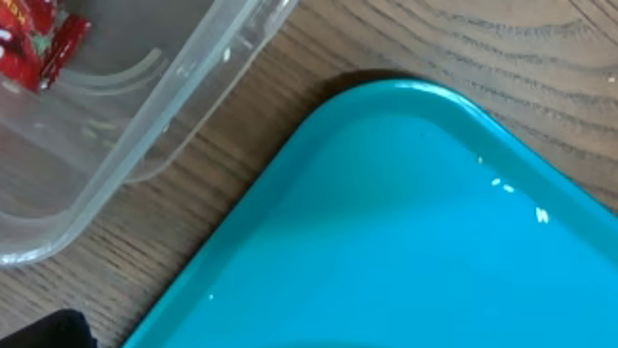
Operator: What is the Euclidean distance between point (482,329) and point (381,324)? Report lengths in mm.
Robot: Just about 45 millimetres.
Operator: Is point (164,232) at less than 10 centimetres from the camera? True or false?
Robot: false
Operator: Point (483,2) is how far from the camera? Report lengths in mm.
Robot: Roughly 235 millimetres from the viewpoint.
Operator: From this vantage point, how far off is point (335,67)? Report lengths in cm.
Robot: Point (335,67) sits about 24 centimetres away.
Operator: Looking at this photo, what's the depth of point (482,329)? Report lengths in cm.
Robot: Looks like 27 centimetres.
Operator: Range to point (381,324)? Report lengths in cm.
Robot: It's roughly 27 centimetres from the lens.
